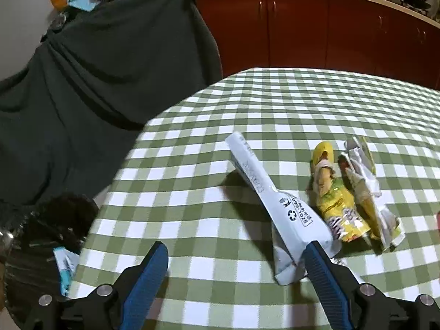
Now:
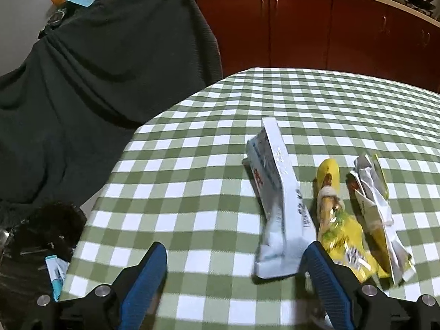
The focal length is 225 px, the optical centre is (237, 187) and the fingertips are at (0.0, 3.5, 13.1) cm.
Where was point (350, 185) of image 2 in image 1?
[341, 164]
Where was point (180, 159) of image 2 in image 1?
[188, 147]
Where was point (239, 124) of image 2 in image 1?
[241, 116]
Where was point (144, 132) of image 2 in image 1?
[153, 124]
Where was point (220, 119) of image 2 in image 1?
[224, 112]
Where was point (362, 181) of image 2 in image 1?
[351, 160]
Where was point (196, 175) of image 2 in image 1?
[204, 159]
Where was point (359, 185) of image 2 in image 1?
[349, 163]
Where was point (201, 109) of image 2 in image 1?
[206, 105]
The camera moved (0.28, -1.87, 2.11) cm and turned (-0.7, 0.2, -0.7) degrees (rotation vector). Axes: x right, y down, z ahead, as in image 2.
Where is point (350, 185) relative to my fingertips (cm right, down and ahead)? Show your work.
Same point in image 1: (341, 164)
Lens distortion: too large to triangulate
Estimated depth ≈ 15.9 cm
Right of the camera ≈ 8.8 cm
Down from the camera ≈ -0.2 cm
Offset = (right, down, depth) − fingertips = (8.8, -0.2, 15.9) − (0.0, 3.5, 13.1) = (8.8, -3.7, 2.8) cm
Would closing now pinch that exact spot? no
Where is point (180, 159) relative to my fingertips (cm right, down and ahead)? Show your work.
Same point in image 1: (188, 147)
Lens distortion: too large to triangulate
Estimated depth ≈ 18.8 cm
Right of the camera ≈ -4.9 cm
Down from the camera ≈ -2.4 cm
Offset = (right, down, depth) − fingertips = (-4.9, -2.4, 18.8) − (0.0, 3.5, 13.1) = (-4.9, -5.9, 5.7) cm
Would closing now pinch that exact spot? no
